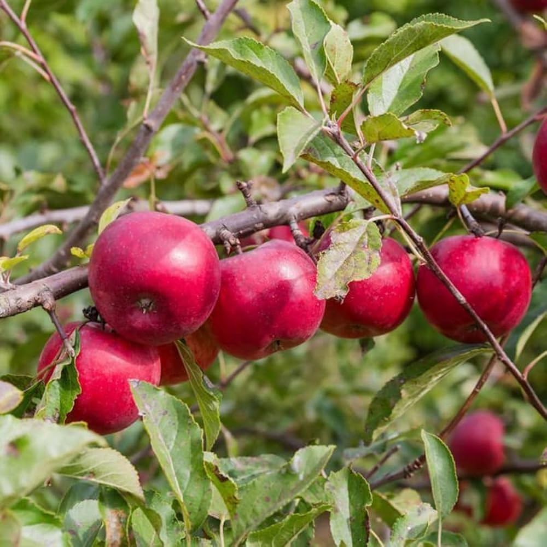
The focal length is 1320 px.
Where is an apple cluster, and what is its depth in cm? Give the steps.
Position in the image: (257, 303)
Opposite edges: (54, 334), (529, 273)
Size in the image = √((529 - 54)² + (334 - 273)²) = 479 px
Physical size ≈ 28.0 cm
Depth = focal length · physical size / size in the image = 1320 · 28.0 / 479 = 77.2 cm
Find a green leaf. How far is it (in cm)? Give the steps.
Position in the image: (175, 448)
Opposite edges: (146, 382), (204, 519)
Size in the image = √((204 - 146)² + (519 - 382)²) = 149 px
Physical size ≈ 7.7 cm
Depth = focal length · physical size / size in the image = 1320 · 7.7 / 149 = 68.2 cm
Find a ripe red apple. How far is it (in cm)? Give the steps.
Position in the image: (153, 277)
Opposite edges: (116, 220), (191, 332)
Size in the image = √((191 - 116)² + (332 - 220)²) = 135 px
Physical size ≈ 7.5 cm
Depth = focal length · physical size / size in the image = 1320 · 7.5 / 135 = 73.3 cm
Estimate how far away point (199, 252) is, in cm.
74.5
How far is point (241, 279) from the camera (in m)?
0.771
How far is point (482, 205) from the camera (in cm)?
90.6
